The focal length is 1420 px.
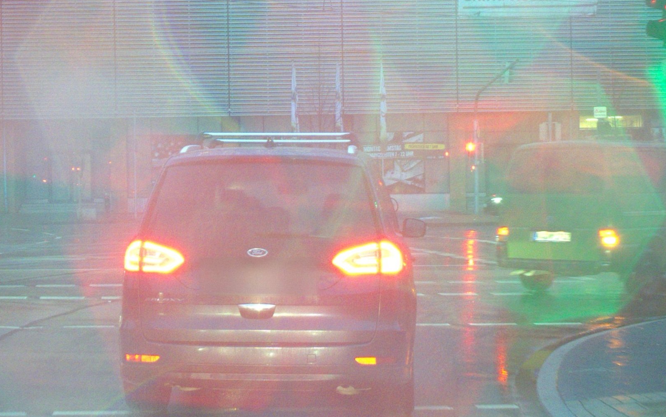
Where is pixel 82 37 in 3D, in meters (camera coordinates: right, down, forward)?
(-11.82, -8.03, 66.78)

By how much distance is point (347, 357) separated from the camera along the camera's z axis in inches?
317

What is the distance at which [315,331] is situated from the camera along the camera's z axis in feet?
26.1

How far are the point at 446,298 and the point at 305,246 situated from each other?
0.85 meters

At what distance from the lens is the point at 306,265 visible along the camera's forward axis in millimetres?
7987

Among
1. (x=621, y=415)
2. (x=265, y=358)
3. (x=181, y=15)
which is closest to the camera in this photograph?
(x=265, y=358)

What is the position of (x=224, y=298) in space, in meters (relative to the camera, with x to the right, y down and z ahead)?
(-0.61, 0.50, 7.92)

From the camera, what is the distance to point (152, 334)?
8052mm

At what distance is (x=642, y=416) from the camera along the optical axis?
29.5 ft

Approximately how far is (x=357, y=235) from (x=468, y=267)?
0.64m

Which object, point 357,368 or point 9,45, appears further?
point 9,45

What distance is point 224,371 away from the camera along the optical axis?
7.97 meters

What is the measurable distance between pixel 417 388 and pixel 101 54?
198ft

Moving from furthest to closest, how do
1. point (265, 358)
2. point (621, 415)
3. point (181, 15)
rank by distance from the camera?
point (181, 15)
point (621, 415)
point (265, 358)

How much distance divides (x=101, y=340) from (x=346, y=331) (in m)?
1.39

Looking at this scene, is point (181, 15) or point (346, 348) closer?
point (346, 348)

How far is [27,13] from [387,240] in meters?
61.3

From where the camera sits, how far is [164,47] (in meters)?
66.7

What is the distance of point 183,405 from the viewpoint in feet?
26.2

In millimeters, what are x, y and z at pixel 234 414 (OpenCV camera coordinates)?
(-558, 1152, 8002)

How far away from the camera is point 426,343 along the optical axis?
26.2 ft

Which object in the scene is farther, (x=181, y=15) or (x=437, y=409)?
(x=181, y=15)

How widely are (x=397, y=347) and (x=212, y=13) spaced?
5976 centimetres
